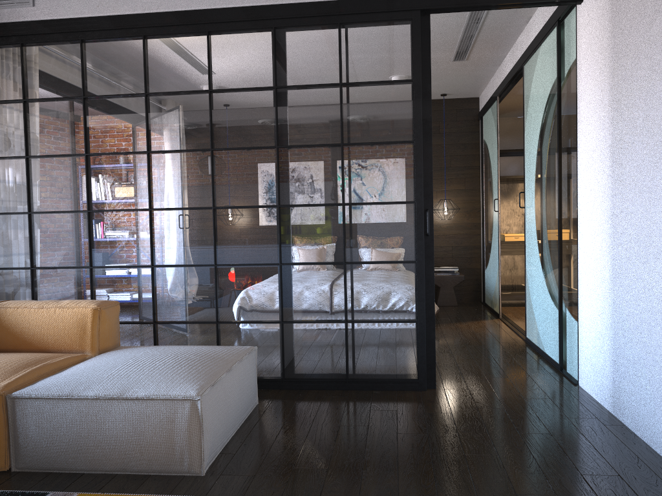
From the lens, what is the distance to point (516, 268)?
762 centimetres

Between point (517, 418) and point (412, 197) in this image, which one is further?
point (412, 197)

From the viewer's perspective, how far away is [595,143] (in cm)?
329

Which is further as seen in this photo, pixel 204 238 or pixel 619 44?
pixel 204 238

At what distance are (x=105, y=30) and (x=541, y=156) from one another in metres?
3.26

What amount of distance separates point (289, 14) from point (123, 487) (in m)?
2.81

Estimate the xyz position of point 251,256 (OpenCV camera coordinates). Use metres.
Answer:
(-0.52, 0.03, 3.71)

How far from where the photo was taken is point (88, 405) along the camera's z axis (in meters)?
2.46

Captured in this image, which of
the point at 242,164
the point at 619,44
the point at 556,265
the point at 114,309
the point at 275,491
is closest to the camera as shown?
the point at 275,491

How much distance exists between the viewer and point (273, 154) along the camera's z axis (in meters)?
3.66

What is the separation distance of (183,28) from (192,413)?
8.17ft

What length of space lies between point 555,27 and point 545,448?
2867 mm

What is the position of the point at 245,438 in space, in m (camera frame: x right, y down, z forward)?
(-0.43, 0.93, 2.87)

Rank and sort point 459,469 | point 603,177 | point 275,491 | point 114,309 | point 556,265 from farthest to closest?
point 556,265 > point 114,309 > point 603,177 > point 459,469 > point 275,491

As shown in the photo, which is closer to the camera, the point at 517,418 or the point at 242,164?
the point at 517,418

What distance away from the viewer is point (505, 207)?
7604 mm

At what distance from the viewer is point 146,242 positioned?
12.4ft

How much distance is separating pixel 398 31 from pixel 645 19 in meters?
1.41

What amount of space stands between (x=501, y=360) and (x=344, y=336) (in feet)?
4.74

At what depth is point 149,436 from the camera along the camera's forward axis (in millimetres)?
2421

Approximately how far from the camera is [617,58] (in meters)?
2.94

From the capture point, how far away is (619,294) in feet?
9.74

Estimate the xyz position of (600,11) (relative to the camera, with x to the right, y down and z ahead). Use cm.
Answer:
(149, -133, 317)
